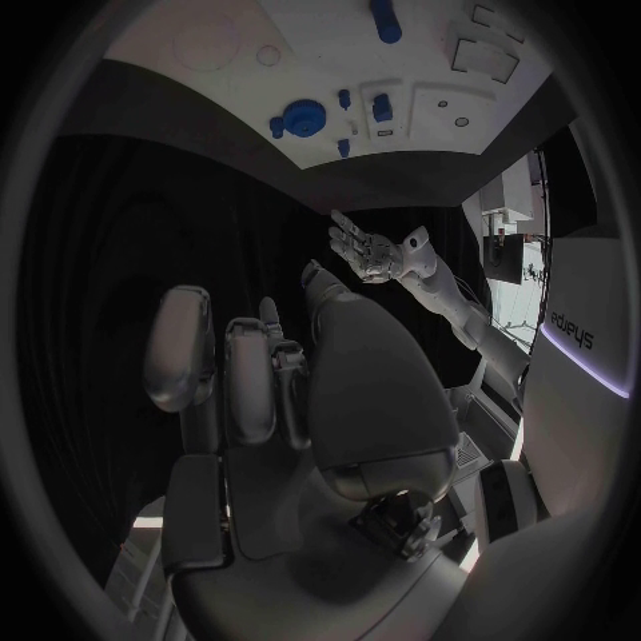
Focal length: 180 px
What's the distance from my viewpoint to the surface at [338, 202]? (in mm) 630 millimeters.
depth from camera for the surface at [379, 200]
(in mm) 600 millimeters.
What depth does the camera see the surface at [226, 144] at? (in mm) 225 millimeters.
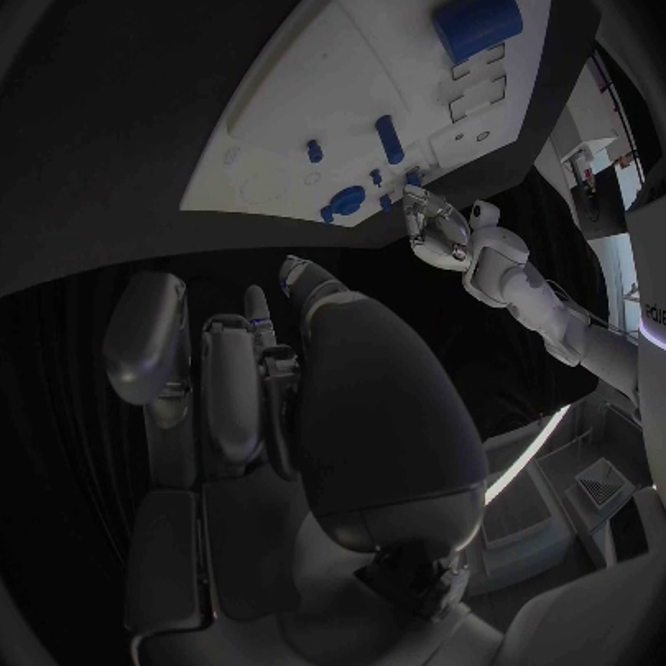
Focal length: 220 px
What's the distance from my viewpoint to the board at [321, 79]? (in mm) 113 millimeters.
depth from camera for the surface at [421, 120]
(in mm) 198 millimeters.
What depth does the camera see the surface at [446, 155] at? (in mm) 277 millimeters.
